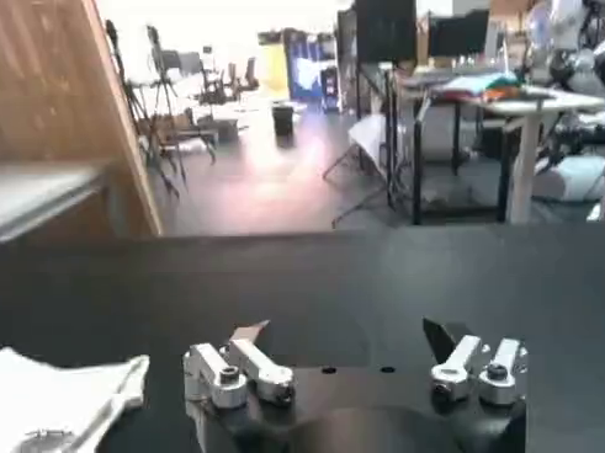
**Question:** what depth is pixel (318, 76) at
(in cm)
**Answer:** around 643.3 centimeters

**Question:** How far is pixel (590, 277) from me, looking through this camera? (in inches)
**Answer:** around 16.2 inches

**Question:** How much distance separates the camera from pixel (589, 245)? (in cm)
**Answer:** around 47.1 centimeters

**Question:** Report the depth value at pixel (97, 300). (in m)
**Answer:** around 0.504 meters

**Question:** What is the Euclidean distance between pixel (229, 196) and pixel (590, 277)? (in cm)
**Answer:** around 326.7 centimeters

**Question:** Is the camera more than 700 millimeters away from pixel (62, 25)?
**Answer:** yes

